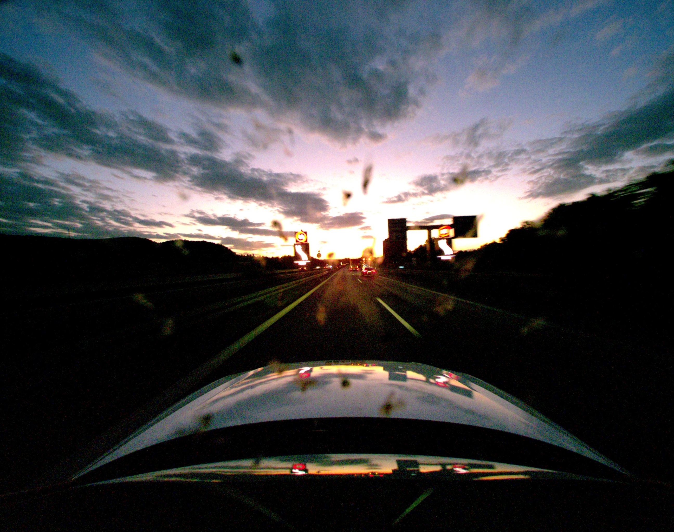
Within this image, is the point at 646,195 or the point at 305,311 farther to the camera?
the point at 646,195

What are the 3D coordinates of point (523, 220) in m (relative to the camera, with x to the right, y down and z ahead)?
(43.56, -10.43, 60.56)

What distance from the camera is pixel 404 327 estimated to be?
20.3 feet

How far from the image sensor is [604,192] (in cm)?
3601

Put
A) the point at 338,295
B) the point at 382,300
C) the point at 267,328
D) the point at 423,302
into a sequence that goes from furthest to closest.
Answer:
the point at 338,295 > the point at 382,300 > the point at 423,302 > the point at 267,328

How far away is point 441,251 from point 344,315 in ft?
74.1

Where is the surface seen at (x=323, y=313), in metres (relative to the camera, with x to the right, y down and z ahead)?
(-0.59, 1.58, 8.24)

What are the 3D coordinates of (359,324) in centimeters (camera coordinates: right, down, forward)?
(46, 156, 658)

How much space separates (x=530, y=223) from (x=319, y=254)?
54618 millimetres

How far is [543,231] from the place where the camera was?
46.8 meters

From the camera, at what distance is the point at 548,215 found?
151 ft

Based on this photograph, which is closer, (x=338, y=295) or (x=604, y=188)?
(x=338, y=295)

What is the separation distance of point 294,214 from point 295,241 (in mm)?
2906

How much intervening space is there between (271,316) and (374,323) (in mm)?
3216

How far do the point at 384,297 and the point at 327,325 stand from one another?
637 cm

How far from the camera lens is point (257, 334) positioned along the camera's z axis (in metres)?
5.73

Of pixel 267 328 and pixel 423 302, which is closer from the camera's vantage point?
pixel 267 328

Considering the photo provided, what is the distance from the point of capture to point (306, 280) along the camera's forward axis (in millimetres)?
19130

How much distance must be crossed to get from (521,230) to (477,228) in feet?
99.9

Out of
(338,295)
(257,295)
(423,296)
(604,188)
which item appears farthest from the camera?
(604,188)

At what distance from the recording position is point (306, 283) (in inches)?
781

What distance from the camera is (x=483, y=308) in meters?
8.83

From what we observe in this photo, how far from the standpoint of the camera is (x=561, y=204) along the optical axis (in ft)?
149
